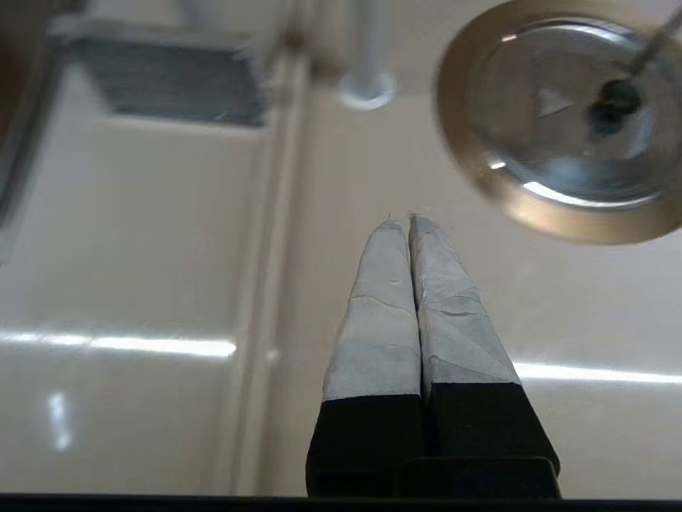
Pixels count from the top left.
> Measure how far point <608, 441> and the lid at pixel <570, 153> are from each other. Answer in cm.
Approximately 27.0 cm.
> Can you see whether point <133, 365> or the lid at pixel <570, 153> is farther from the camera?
It's the lid at pixel <570, 153>.
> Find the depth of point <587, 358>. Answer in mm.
Approximately 383 mm.
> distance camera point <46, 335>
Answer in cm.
Looks like 38.5 cm.
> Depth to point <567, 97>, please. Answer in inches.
The camera is 18.9 in from point <567, 97>.
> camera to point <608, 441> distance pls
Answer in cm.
The camera is 35.8 cm from point <608, 441>.
